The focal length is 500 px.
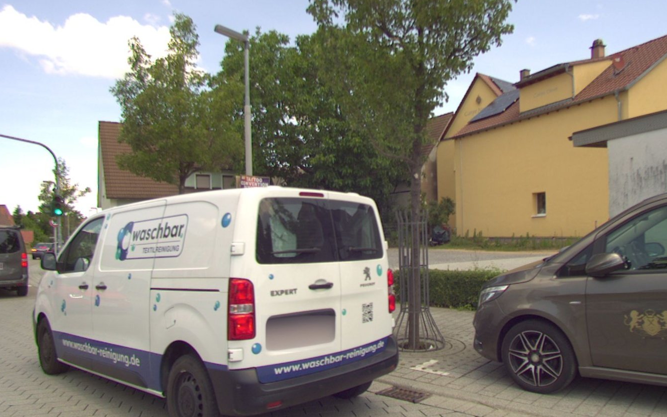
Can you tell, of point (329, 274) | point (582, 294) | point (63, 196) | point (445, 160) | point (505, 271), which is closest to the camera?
point (329, 274)

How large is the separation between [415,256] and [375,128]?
280 centimetres

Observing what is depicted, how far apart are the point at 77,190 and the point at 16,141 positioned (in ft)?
13.5

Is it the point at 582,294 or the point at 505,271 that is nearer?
the point at 582,294

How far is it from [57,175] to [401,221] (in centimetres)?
2147

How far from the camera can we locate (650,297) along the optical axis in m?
4.00

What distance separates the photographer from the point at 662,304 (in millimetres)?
3927

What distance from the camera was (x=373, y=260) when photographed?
10.5ft

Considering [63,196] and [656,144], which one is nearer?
[656,144]

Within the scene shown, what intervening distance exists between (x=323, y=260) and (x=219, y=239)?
92cm

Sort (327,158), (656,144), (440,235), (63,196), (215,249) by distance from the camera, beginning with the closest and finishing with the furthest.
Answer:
1. (215,249)
2. (440,235)
3. (656,144)
4. (63,196)
5. (327,158)

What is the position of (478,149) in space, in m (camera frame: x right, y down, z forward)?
(8.61, -3.36, 29.47)

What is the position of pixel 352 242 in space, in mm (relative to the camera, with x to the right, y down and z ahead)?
(120, 203, 3052)

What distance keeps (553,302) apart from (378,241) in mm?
2240

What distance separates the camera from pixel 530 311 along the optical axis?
464cm

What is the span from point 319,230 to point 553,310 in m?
2.72

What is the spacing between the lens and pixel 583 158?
22.9m

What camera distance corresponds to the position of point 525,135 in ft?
85.7

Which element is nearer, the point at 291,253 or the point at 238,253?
the point at 291,253

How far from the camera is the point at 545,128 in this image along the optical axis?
82.2 ft

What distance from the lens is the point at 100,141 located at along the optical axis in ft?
124

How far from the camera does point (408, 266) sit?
341 cm

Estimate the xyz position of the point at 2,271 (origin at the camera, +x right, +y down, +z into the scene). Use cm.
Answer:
(-864, 162, 1329)
